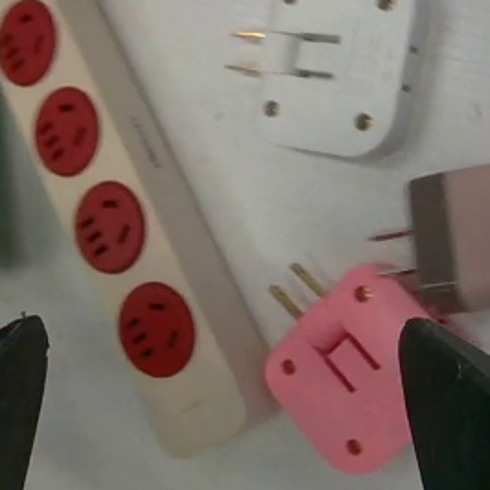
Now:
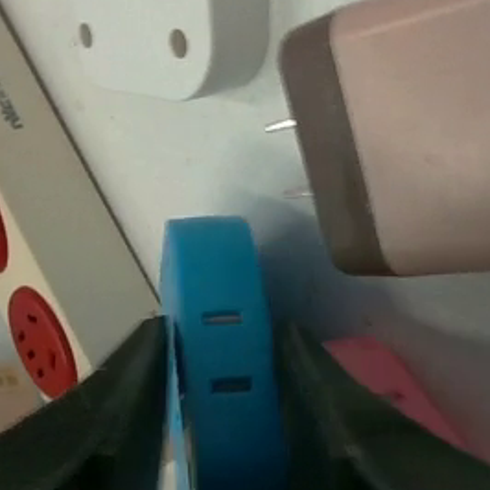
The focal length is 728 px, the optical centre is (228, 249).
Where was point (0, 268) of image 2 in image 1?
[124, 268]
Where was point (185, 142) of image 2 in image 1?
[311, 192]
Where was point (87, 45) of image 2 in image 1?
[270, 114]
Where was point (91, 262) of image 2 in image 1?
[208, 270]
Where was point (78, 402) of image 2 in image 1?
on the gripper
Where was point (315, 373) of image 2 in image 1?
on the gripper
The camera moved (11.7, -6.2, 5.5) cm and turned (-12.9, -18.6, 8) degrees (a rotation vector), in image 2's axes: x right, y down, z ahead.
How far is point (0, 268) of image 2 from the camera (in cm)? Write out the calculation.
Match in image 1: (124, 268)
Lens distortion: small
Corrected for the turn = (124, 268) rotated by (12.9, 18.6, -8) degrees = (355, 99)
Shift in x = 355 - 0 = 355 px
Pixels from centre = 355 - 228 = 127 px
Depth = (focal length * move right - pixels from centre * move ahead) / shift = (728 * 11.7 - 127 * 5.5) / 355 = (8517.6 - 698.5) / 355 = 7819.1 / 355 = 22.0 cm
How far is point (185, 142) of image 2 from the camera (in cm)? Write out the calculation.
Match in image 1: (311, 192)
Lens distortion: small
Corrected for the turn = (311, 192) rotated by (12.9, 18.6, -8) degrees = (557, -25)
Shift in x = 557 - 185 = 372 px
Pixels from centre = 557 - 228 = 329 px
Depth = (focal length * move right - pixels from centre * move ahead) / shift = (728 * 11.7 - 329 * 5.5) / 372 = (8517.6 - 1809.5) / 372 = 6708.1 / 372 = 18.0 cm
